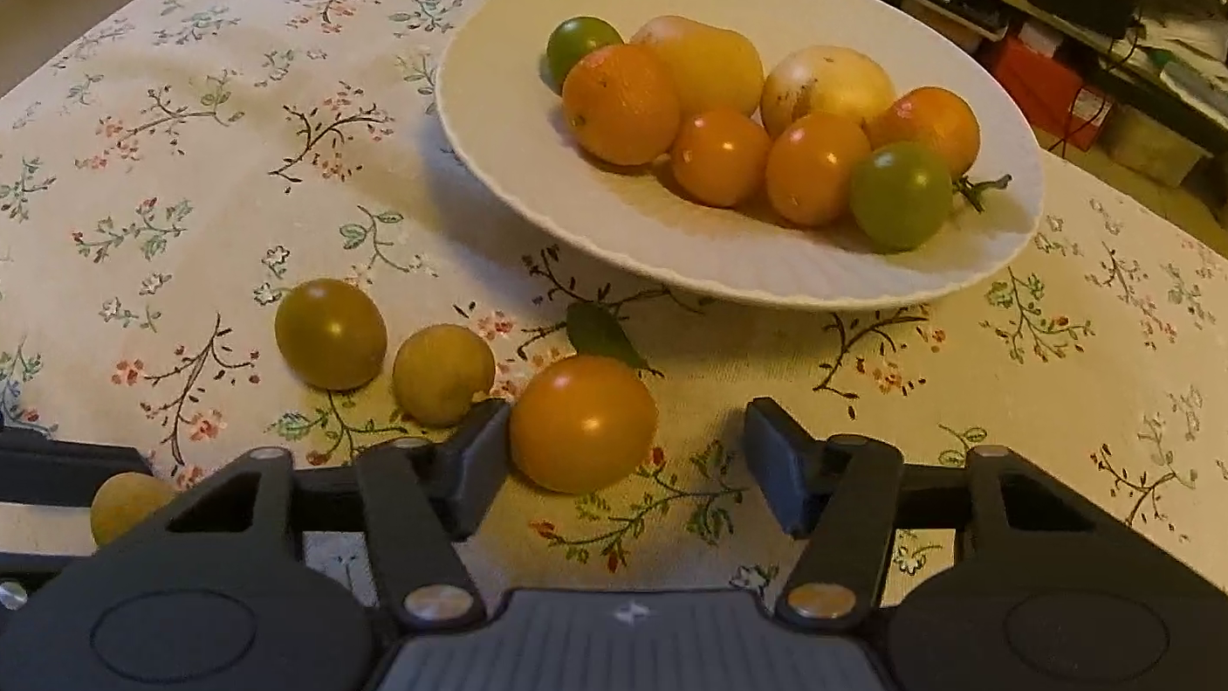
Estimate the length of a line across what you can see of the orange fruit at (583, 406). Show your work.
Physical size ~ 3.3 cm
Edge pixels: (583, 355), (583, 494)
Size in pixels = 494 - 355 = 139 px
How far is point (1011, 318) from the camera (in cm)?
20.4
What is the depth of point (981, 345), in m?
0.191
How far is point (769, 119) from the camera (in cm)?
21.6
